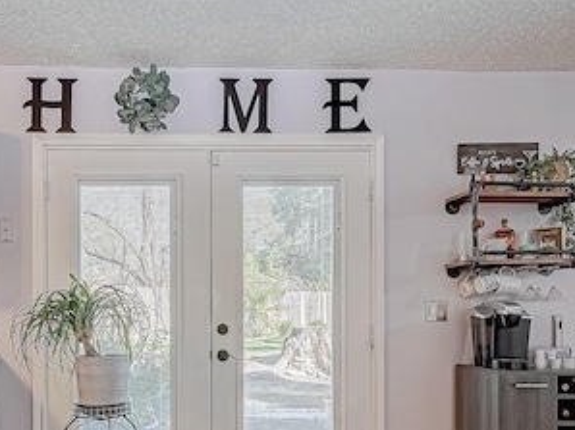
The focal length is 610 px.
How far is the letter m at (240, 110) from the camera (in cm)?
337.1
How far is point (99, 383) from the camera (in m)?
2.80
